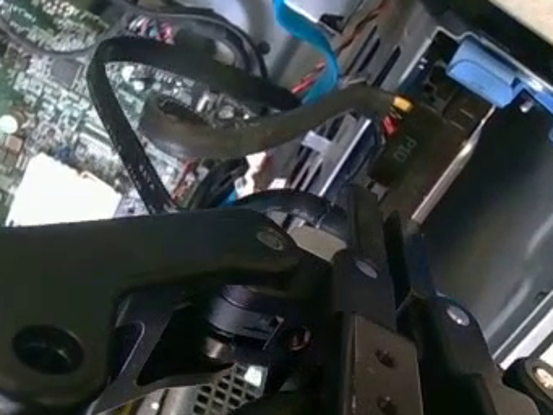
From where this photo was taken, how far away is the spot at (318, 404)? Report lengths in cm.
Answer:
8.8 cm
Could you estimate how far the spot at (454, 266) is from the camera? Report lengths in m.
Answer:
0.237 m
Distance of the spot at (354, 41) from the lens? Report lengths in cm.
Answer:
21.0 cm
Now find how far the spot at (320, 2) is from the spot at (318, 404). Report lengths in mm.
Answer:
152 mm
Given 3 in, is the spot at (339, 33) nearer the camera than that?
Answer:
no
